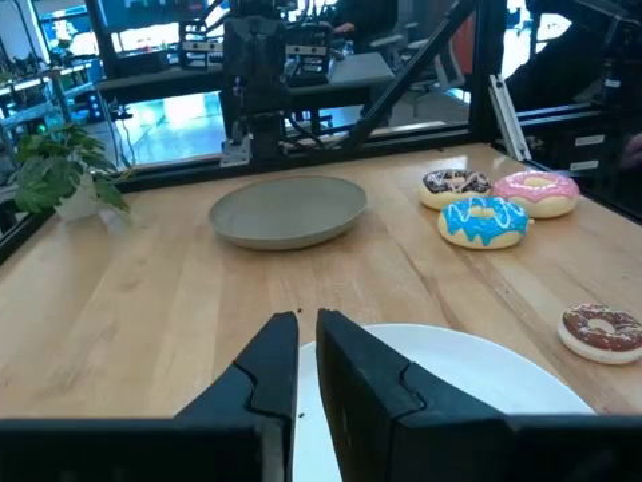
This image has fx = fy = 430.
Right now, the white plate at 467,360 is 22 cm from the gripper tips.
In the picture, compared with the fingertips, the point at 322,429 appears lower.
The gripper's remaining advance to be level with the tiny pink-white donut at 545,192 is 34 cm.
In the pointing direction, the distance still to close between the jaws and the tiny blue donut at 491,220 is 30 cm.
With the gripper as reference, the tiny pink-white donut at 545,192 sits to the right.
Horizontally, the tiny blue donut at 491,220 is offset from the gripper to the right.
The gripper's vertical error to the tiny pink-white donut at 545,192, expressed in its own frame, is 4 cm down.
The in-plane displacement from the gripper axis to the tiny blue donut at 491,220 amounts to 21 cm right and 6 cm down.
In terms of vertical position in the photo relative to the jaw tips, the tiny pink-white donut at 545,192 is further up.
